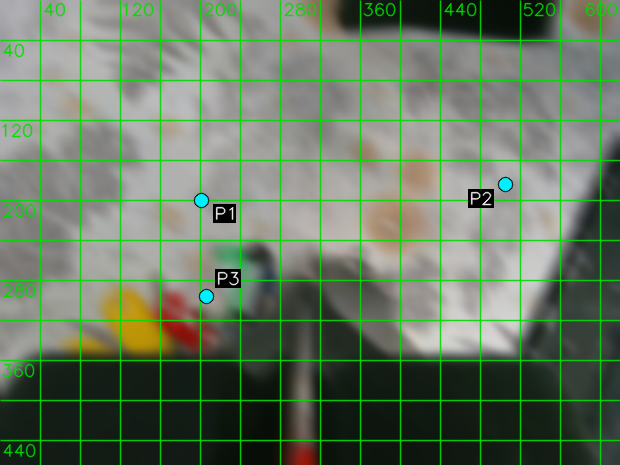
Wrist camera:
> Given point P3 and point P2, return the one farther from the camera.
point P2
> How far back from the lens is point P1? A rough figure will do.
23 cm
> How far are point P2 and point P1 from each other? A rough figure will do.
21 cm
